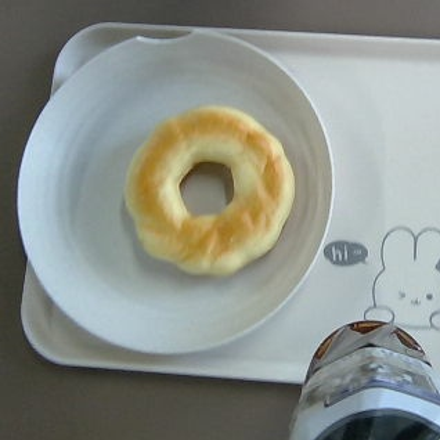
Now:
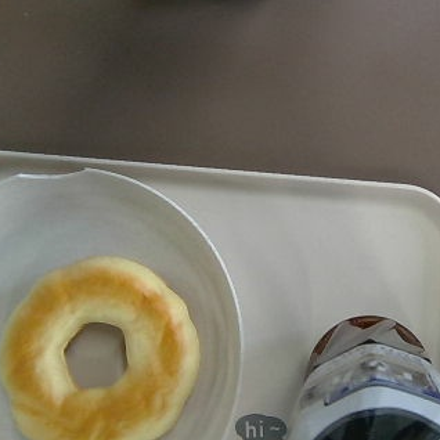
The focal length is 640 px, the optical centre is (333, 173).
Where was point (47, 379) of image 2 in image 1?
[168, 205]
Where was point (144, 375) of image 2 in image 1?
[250, 199]
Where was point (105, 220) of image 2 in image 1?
[206, 81]
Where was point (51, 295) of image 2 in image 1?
[170, 134]
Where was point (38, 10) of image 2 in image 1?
out of view
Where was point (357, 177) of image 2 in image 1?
[421, 41]
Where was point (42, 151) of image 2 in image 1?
[147, 27]
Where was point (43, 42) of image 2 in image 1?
out of view
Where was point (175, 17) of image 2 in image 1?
out of view
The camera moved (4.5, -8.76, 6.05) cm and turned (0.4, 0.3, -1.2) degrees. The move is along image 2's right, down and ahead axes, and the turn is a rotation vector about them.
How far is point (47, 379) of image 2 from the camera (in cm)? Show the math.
Match in image 1: (168, 205)
Lens distortion: small
Corrected for the turn = (168, 205) rotated by (-0.4, -0.3, 1.2) degrees = (164, 206)
Shift in y = 206 - 379 = -173 px
Pixels from centre = 206 - 173 = 33 px
Depth = (focal length × move down - pixels from centre × move ahead) / shift = (640 × (-8.76) - 33 × 6.05) / (-173) = (-5606.4 - 199.65) / (-173) = -5806.05 / (-173) = 33.6 cm
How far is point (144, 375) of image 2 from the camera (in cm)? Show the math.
Match in image 1: (250, 199)
Lens distortion: small
Corrected for the turn = (250, 199) rotated by (-0.4, -0.3, 1.2) degrees = (246, 202)
Shift in y = 202 - 375 = -173 px
Pixels from centre = 202 - 173 = 29 px
Depth = (focal length × move down - pixels from centre × move ahead) / shift = (640 × (-8.76) - 29 × 6.05) / (-173) = (-5606.4 - 175.45) / (-173) = -5781.85 / (-173) = 33.4 cm
